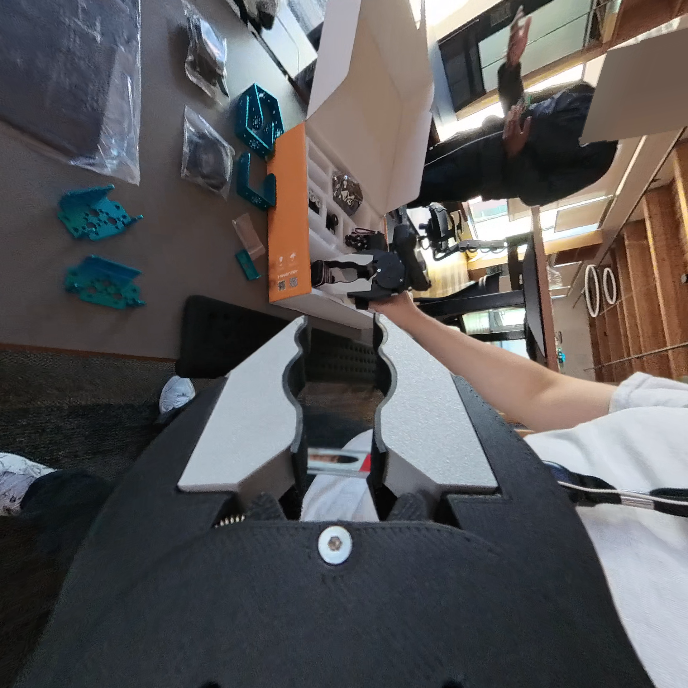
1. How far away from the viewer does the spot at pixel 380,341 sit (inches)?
About 4.7 inches from the camera.
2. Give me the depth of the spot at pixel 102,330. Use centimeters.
Depth: 28.4 centimeters.
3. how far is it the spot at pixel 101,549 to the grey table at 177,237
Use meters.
approx 0.379 meters
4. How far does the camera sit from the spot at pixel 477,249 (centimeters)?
Around 213.1 centimeters.
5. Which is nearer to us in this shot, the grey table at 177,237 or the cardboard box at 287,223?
The grey table is closer.
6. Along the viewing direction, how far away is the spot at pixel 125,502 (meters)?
Around 0.061 meters.
